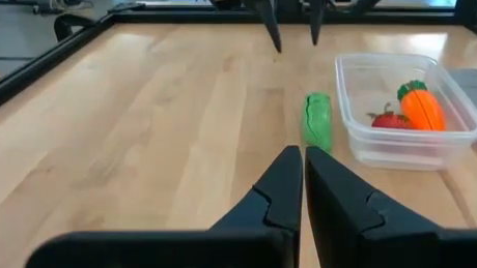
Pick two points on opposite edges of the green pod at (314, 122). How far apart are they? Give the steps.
Real span: about 2.9 cm
Endpoints: (303, 122), (331, 122)
Span in the image = 331 - 303 = 28 px
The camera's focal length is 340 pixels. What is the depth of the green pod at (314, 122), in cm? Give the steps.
Distance from the camera = focal length * real span / span in the image = 340 * 2.9 / 28 = 35.2 cm
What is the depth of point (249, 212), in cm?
6.4
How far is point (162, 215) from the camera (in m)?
0.27
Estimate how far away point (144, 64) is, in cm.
51.8
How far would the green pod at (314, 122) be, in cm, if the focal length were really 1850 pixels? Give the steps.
Distance from the camera = focal length * real span / span in the image = 1850 * 2.9 / 28 = 191.6 cm
